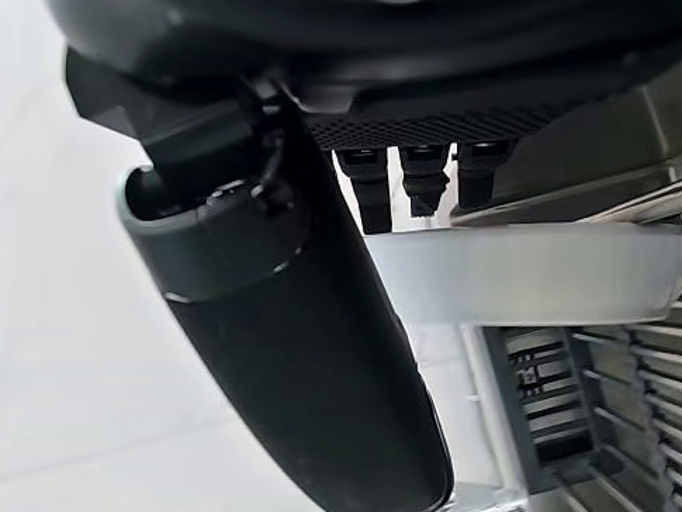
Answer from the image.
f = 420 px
[INFO] the surface at (x=144, y=355) depth estimate: 546 mm.
[INFO] more distant: the surface at (x=620, y=442) or the surface at (x=515, y=116): The surface at (x=620, y=442).
[INFO] the surface at (x=681, y=182) or the surface at (x=2, y=31) farther away: The surface at (x=2, y=31).
[INFO] camera-to-surface at (x=228, y=238) distance: 64 mm.
